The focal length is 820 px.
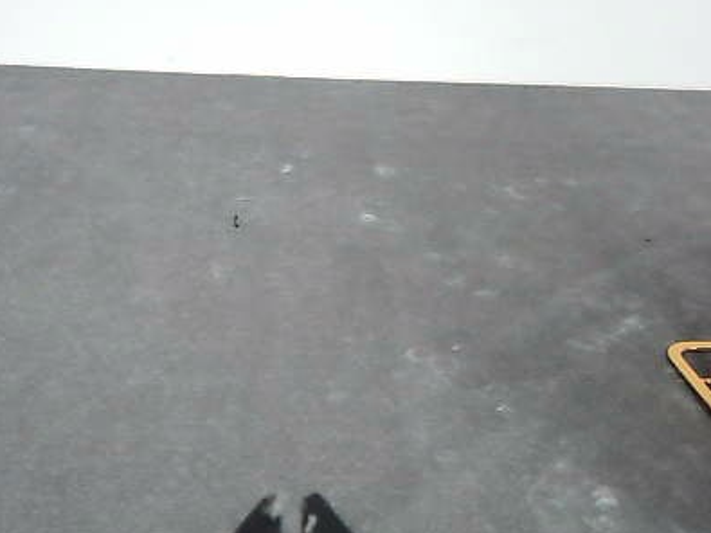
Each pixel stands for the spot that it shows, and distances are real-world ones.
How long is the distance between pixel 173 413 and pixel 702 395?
0.222m

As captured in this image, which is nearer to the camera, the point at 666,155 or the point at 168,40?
the point at 666,155

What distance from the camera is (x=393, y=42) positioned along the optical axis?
72.2 centimetres

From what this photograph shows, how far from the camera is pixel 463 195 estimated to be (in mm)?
529

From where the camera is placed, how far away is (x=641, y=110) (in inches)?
27.46

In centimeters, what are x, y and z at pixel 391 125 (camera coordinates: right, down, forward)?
(2.7, -10.7, 63.6)

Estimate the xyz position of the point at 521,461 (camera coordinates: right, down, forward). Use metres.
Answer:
(0.063, 0.074, 0.312)

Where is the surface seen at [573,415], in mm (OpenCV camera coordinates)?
(89, 61, 340)

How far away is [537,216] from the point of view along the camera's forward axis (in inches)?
20.01

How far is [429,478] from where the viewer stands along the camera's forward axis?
0.983 ft

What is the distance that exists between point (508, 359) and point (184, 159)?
0.928 ft

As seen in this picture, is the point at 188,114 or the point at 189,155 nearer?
the point at 189,155

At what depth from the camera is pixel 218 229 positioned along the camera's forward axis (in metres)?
0.465

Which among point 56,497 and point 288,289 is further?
point 288,289

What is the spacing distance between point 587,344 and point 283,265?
15.7cm

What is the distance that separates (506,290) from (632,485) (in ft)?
0.464

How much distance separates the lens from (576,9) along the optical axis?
721 millimetres

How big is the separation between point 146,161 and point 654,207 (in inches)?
12.87

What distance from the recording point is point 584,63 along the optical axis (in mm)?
743

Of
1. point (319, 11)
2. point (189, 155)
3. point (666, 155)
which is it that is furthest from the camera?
point (319, 11)

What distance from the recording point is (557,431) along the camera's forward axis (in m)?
0.330

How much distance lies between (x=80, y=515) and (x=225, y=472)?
0.054m

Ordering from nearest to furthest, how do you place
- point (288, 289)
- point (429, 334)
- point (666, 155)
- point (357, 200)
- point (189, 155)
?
point (429, 334), point (288, 289), point (357, 200), point (189, 155), point (666, 155)
